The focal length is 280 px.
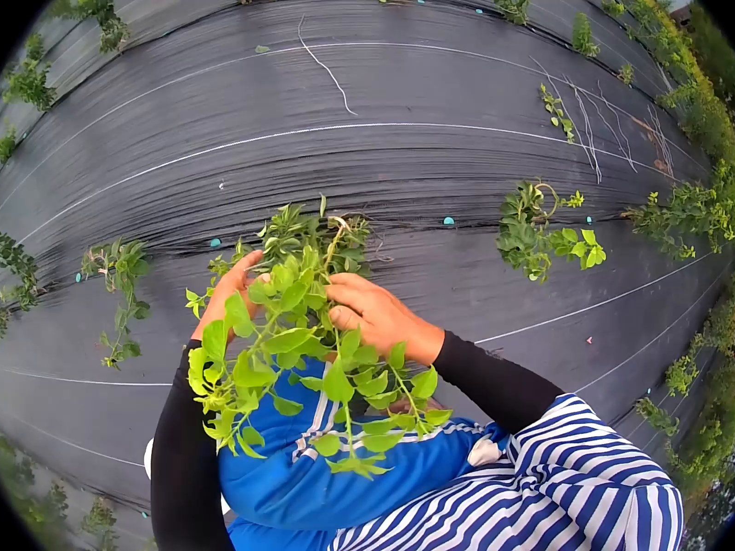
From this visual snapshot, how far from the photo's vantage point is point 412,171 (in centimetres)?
67.2

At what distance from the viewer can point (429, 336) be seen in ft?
1.018

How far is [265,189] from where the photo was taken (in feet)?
2.031

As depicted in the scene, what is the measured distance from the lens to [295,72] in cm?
61.6

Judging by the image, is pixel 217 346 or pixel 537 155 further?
pixel 537 155

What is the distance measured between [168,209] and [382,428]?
0.737 meters

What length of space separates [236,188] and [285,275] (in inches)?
18.73

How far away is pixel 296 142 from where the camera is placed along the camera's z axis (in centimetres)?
62.4

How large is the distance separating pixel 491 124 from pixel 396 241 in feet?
1.606

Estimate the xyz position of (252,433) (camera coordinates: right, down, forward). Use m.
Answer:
(-0.102, 0.137, 0.204)

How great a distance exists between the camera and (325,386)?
0.666ft

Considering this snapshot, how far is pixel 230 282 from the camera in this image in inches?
12.92

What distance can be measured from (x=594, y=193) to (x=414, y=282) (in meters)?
0.755

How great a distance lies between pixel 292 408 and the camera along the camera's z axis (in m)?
0.238

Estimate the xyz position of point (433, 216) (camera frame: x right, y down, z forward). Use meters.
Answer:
(0.167, -0.153, 0.702)

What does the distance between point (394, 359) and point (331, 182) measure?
0.481 meters

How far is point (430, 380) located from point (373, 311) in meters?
0.102

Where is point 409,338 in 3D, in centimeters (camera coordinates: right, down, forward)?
(4.7, 6.9, 30.6)

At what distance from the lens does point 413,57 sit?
67.5 centimetres
